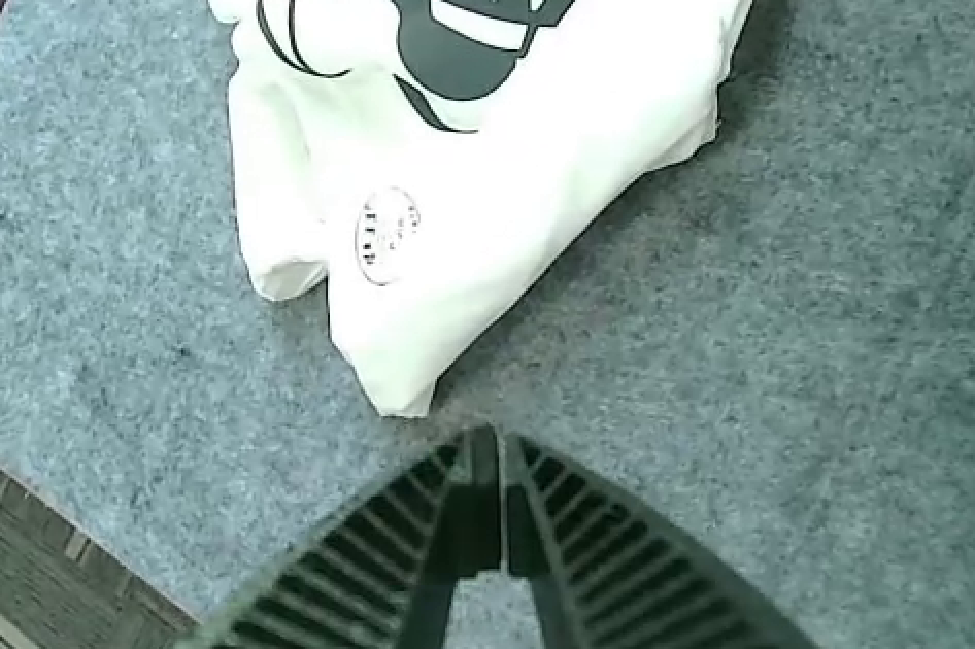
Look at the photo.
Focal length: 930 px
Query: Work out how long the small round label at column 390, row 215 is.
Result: About 1.0 inches.
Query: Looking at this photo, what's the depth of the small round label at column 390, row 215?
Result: About 9.6 inches.
